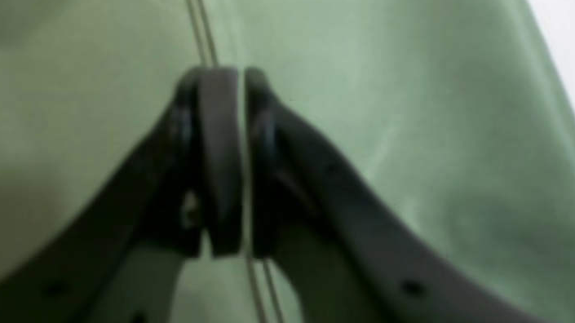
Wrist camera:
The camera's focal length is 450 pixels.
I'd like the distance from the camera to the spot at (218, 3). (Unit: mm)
217 millimeters
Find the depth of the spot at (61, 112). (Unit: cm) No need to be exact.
19 centimeters
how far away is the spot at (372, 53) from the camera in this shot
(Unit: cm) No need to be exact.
23 centimeters
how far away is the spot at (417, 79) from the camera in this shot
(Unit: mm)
234 millimeters
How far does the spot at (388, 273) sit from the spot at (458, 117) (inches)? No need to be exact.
8 inches
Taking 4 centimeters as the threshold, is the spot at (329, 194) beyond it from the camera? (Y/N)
Y
